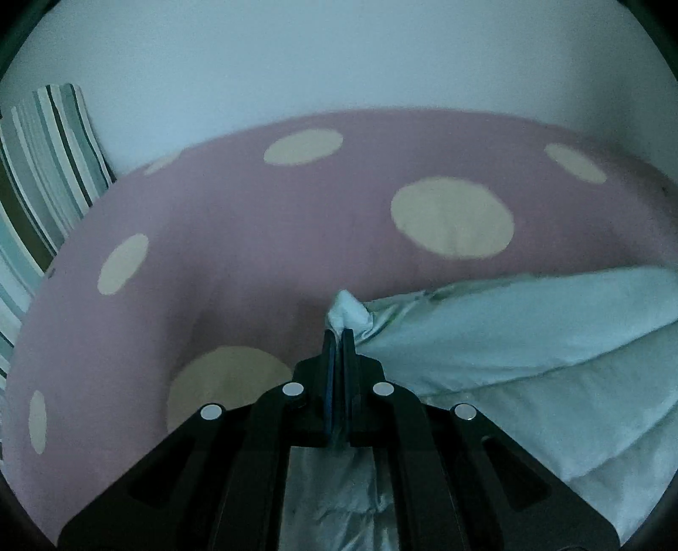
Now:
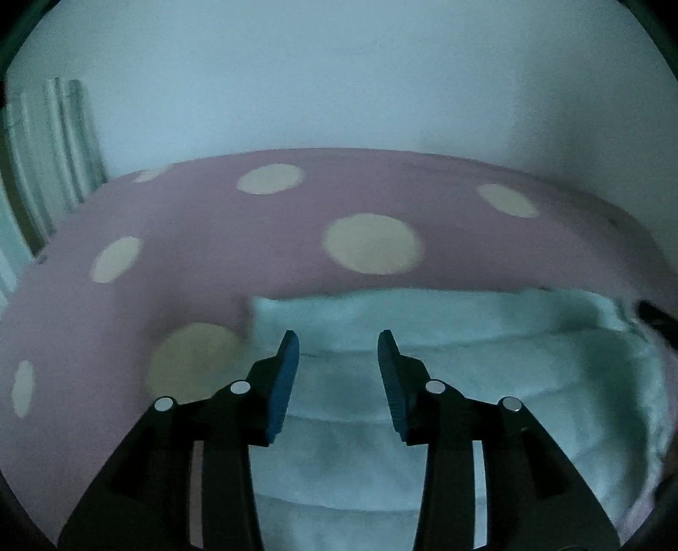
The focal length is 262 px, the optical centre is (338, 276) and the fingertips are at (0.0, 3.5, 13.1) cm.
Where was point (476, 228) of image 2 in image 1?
[559, 194]
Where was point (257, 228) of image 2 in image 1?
[295, 206]
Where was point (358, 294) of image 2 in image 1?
[468, 289]
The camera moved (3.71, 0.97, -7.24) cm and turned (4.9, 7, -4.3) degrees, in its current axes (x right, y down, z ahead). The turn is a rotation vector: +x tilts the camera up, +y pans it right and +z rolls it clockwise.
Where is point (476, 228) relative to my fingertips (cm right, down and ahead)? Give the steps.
In image 1: (559, 194)
Lens distortion: too large to triangulate
Depth ≈ 30.5 cm
Right of the camera ≈ 18.1 cm
Down from the camera ≈ -6.3 cm
From the fingertips = (right, down, depth) − fingertips = (18.1, -6.3, 30.5) − (0.0, 3.5, 13.1) = (18.1, -9.8, 17.4) cm
Would closing now pinch that exact spot? no
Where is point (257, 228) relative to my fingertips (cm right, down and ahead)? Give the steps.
In image 1: (295, 206)
Lens distortion: too large to triangulate
Depth ≈ 31.0 cm
Right of the camera ≈ -10.1 cm
Down from the camera ≈ -5.9 cm
From the fingertips = (right, down, depth) − fingertips = (-10.1, -5.9, 31.0) − (0.0, 3.5, 13.1) = (-10.1, -9.4, 17.9) cm
Would closing now pinch that exact spot? no
